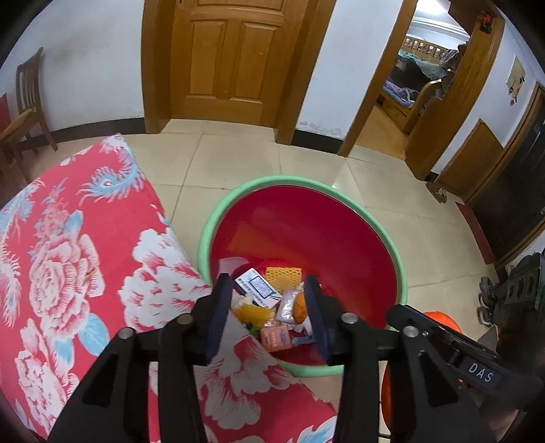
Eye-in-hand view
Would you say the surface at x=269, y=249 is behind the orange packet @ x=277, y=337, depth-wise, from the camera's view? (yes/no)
Yes

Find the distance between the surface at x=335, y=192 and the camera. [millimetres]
286 mm

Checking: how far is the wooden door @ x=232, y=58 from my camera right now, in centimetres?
97.6 cm

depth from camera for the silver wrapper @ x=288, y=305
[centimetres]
37.9 cm

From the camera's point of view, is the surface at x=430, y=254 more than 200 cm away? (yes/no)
No

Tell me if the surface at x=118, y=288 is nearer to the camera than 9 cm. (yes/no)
No

